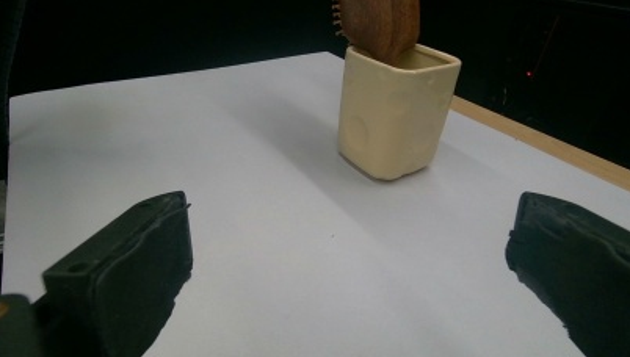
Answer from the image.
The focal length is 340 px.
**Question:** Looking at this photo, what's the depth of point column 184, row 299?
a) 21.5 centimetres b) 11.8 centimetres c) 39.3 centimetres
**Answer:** a)

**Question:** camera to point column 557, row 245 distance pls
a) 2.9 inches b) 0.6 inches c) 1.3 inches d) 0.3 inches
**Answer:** a)

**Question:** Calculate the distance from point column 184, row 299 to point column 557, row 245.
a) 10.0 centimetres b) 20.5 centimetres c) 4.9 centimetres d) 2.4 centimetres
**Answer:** b)

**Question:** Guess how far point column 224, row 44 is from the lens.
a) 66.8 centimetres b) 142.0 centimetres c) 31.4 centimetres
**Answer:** a)

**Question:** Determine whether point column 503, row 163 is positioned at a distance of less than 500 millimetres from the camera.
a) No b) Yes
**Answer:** b)

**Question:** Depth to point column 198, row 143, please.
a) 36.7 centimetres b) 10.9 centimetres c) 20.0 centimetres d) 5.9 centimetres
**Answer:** a)

